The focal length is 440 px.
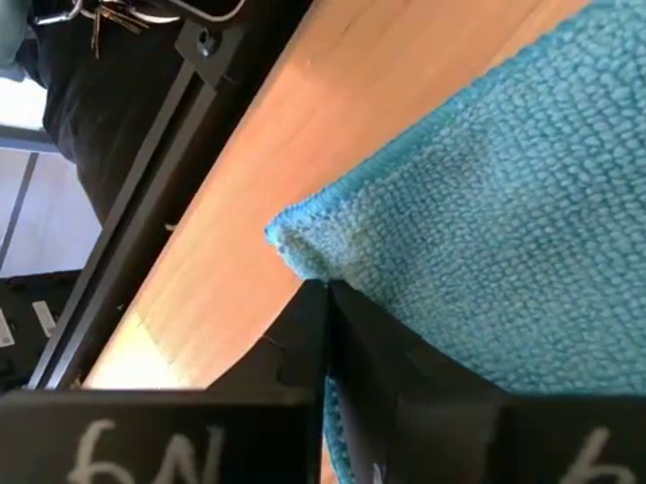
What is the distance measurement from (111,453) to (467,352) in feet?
0.271

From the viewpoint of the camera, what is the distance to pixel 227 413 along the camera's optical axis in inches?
1.37

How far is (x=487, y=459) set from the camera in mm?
42

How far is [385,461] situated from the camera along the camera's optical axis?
0.072 metres

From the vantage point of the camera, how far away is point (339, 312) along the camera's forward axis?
0.308 ft

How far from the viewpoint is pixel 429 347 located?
2.93 inches

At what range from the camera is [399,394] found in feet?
0.207

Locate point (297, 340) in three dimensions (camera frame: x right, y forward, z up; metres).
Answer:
(-0.004, 0.075, -0.017)

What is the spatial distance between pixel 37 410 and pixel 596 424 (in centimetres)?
4.6

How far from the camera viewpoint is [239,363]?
2.62 inches

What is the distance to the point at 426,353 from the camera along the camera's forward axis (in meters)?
0.072

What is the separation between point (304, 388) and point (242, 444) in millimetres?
24

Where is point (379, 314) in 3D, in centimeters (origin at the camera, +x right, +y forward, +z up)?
(1.1, 8.8, -1.4)

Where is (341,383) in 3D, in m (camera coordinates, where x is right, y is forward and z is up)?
(0.004, 0.093, -0.030)

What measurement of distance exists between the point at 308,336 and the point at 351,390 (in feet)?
0.063

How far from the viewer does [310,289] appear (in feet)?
0.334
